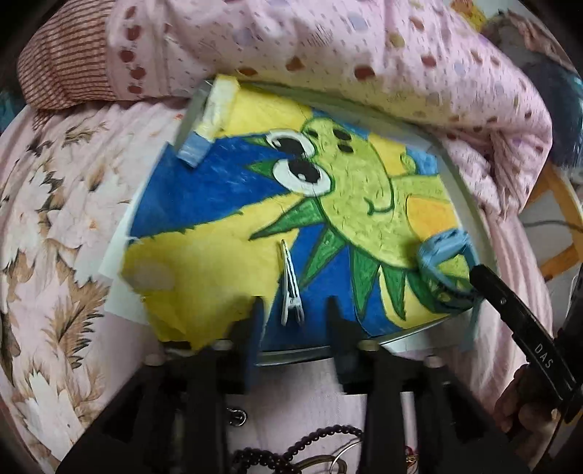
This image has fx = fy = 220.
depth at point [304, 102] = 22 cm.
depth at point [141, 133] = 17 cm.
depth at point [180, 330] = 9 cm.
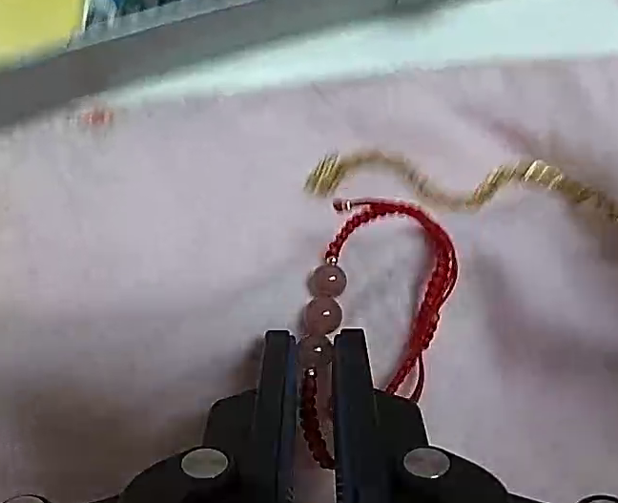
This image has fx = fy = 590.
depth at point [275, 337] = 12 cm.
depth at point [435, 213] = 18 cm.
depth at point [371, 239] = 17 cm.
